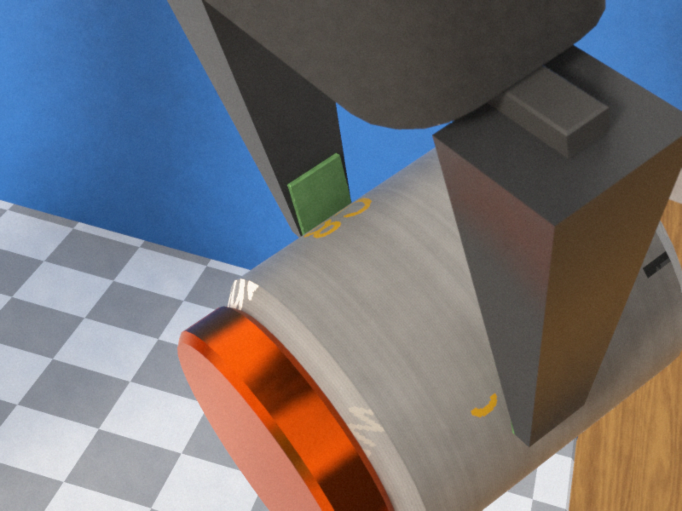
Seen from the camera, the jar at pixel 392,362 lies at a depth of twenty-nine centimetres.
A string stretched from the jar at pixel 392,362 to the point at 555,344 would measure five centimetres.
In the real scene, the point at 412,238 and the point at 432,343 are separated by three centimetres, point to point.
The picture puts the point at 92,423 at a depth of sixty-nine centimetres.
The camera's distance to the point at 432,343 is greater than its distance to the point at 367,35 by nine centimetres.
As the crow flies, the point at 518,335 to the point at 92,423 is forty-seven centimetres.
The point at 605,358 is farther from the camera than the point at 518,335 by six centimetres.
